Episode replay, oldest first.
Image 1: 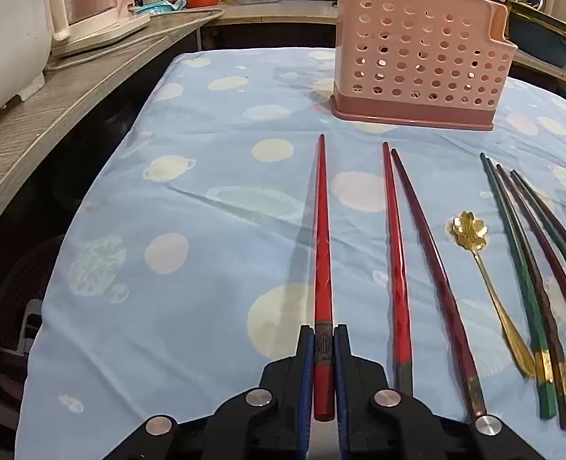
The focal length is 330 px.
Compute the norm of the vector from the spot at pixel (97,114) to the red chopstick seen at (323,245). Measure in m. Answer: 0.493 m.
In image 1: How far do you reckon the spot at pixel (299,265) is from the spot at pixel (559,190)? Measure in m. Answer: 0.269 m.
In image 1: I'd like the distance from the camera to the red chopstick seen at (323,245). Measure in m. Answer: 0.187 m.
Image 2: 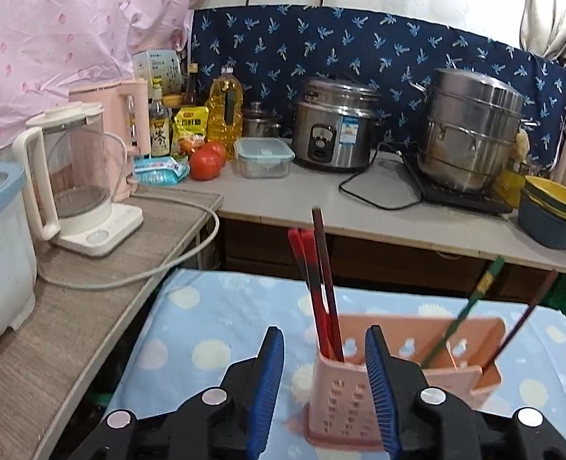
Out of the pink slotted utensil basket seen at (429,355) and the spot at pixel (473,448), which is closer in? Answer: The spot at pixel (473,448).
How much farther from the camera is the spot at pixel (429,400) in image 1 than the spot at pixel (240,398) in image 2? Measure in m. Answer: 0.048 m.
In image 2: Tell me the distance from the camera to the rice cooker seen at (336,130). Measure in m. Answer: 0.857 m.
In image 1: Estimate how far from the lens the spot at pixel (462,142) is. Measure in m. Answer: 0.278 m.
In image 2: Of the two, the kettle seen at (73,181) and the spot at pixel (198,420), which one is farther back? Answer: The kettle seen at (73,181).
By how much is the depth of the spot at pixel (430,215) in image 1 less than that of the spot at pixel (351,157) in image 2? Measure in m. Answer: 0.696 m.
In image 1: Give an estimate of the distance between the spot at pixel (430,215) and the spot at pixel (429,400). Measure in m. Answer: 0.129 m.
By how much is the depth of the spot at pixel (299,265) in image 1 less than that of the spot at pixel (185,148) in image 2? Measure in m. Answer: 0.732 m.
